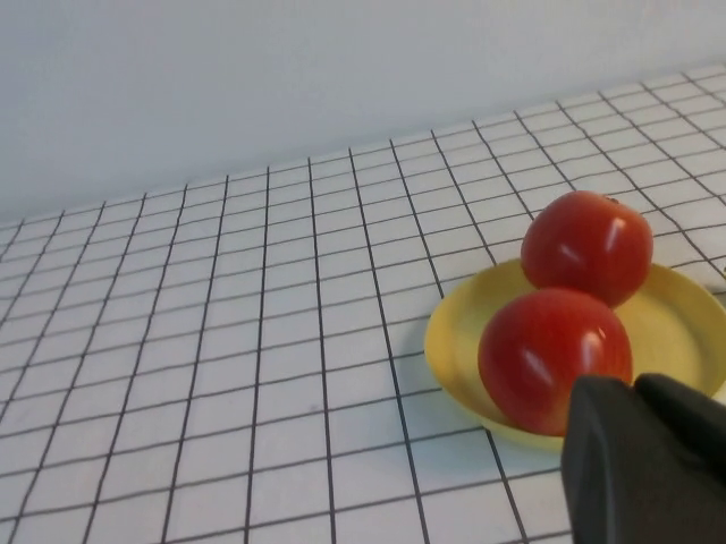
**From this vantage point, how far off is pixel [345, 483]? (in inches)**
15.4 in

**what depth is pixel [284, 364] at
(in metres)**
0.490 m

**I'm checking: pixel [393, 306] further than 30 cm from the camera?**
Yes

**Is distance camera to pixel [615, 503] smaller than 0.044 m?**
No

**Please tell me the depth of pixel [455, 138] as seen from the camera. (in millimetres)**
749 mm

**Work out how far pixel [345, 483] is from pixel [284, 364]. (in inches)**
4.8 in

